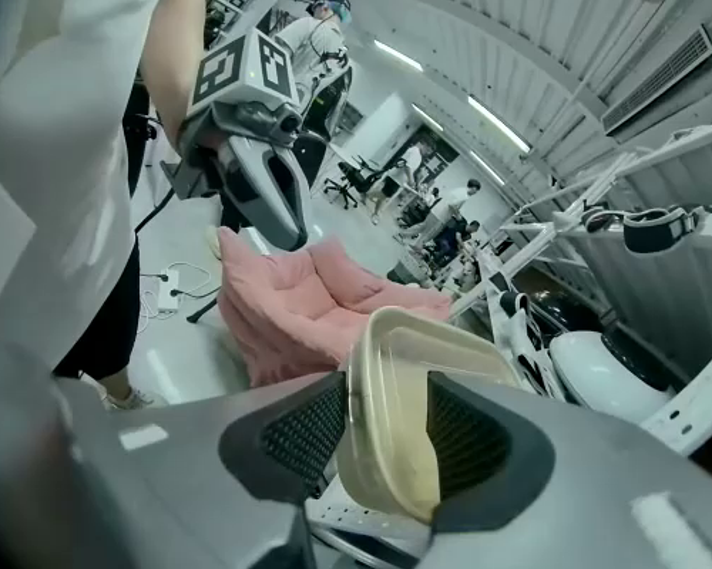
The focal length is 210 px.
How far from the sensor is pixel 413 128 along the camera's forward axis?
412.2 cm

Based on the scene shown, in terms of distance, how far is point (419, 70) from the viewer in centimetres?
264.5

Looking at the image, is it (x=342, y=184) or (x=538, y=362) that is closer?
(x=538, y=362)

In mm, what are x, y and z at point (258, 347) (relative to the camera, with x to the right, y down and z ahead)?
(-296, 191, 628)

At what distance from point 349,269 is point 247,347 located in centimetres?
57.2

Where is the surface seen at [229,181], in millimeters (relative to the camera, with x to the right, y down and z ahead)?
(-103, -80, 153)

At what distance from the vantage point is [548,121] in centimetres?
161.7

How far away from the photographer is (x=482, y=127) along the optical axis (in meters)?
3.091

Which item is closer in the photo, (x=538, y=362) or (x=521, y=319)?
(x=538, y=362)

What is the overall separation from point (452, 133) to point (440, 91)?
1010mm

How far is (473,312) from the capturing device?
3.572 ft

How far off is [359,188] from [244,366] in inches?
123.87

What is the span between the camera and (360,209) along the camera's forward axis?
152.08 inches

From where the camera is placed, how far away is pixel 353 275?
1.046 metres

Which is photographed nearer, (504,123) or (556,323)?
(556,323)

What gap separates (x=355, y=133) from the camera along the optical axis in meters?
4.441

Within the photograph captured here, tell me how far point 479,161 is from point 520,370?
5.106 metres

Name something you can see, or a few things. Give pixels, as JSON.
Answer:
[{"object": "container", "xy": [388, 408]}]
